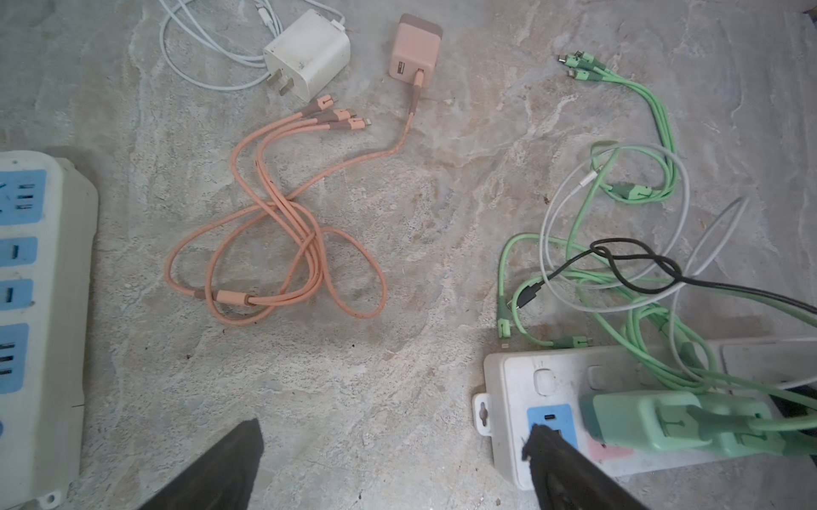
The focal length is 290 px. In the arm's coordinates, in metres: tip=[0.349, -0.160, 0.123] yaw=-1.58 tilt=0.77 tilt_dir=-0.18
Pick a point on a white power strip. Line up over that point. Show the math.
White power strip: at (503, 375)
Where the gripper would land: (366, 396)
Error right in the picture ~ 0.092 m
Error up in the picture ~ 0.013 m
Picture right, in the arm's axes = (cos(yaw), sin(yaw)) = (cos(-1.58), sin(-1.58)) = (-0.009, -1.000)
Picture up, in the arm's axes = (-sin(yaw), cos(yaw)) = (1.000, -0.009)
Move = error right * picture right + error up * picture up = 0.092 * (-0.009, -1.000) + 0.013 * (1.000, -0.009) = (0.012, -0.092) m
Target = tip + move = (0.349, -0.160) + (0.012, -0.092) = (0.361, -0.252) m
Distance to move = sqrt(0.012**2 + (-0.092)**2) = 0.093 m
Lined up already (within 0.02 m)? 0.093 >= 0.02, so no
